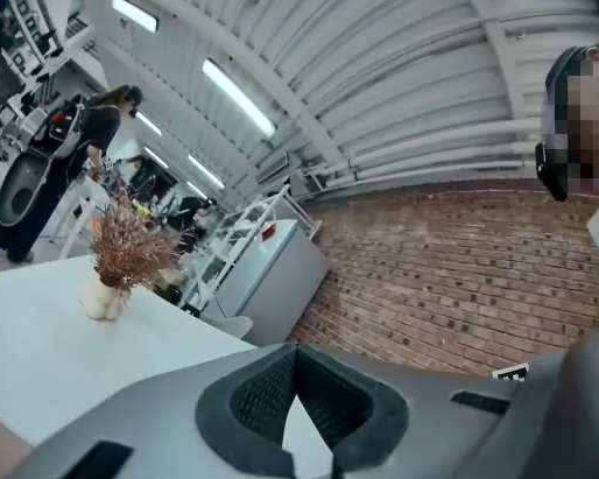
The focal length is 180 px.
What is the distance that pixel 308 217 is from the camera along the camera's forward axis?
6.681 feet

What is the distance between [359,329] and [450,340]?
56.0 centimetres

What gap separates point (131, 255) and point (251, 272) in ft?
3.421

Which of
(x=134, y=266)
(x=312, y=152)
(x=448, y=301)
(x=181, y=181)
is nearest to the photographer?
(x=134, y=266)

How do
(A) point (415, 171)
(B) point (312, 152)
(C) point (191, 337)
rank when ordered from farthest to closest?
1. (B) point (312, 152)
2. (A) point (415, 171)
3. (C) point (191, 337)

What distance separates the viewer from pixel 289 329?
1.318 meters

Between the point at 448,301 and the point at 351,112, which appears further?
the point at 351,112

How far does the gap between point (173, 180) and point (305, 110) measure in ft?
15.328

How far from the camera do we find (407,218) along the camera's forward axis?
1.402 m

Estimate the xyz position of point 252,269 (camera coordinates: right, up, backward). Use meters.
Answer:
(-0.346, -0.220, -1.251)

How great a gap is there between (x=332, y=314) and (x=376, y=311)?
0.351m

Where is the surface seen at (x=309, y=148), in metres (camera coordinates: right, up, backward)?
(0.147, 1.328, -2.455)

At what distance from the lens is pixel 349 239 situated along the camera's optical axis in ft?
5.692

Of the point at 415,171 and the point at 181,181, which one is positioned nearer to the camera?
the point at 415,171

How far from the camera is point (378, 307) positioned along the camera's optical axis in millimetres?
1087

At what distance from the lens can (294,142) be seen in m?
2.517

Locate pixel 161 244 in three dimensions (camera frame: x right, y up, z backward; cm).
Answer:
(-25.8, -0.4, -28.0)

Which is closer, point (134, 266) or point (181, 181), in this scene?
point (134, 266)

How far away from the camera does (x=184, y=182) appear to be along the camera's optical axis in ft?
15.406

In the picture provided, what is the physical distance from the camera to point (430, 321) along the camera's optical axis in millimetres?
808

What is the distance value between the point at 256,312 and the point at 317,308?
53.3cm

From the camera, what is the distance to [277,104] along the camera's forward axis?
2016 mm

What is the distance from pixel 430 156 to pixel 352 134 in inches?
39.15
